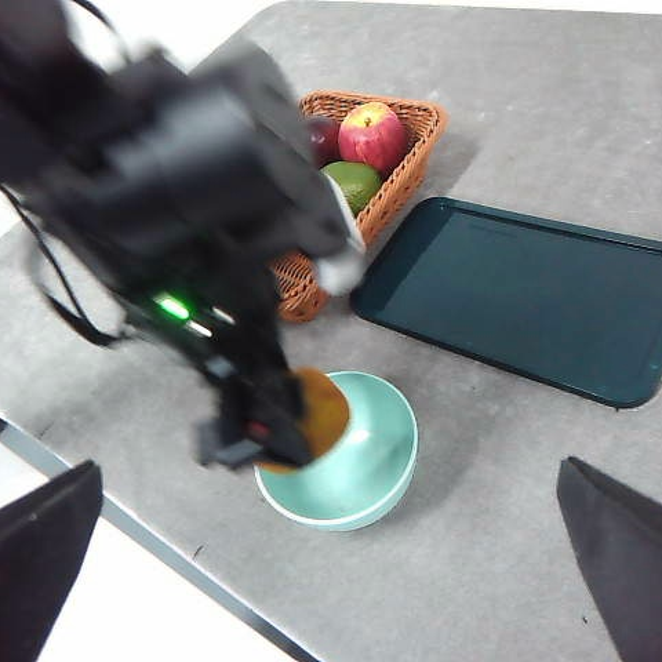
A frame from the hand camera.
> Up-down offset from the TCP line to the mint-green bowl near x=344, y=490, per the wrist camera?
8.2 inches down
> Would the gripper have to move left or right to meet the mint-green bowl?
Right
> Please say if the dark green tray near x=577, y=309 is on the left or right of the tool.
Right
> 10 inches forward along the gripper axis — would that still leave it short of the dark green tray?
Yes
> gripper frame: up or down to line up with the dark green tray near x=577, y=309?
Down
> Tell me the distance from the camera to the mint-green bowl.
18.3 inches
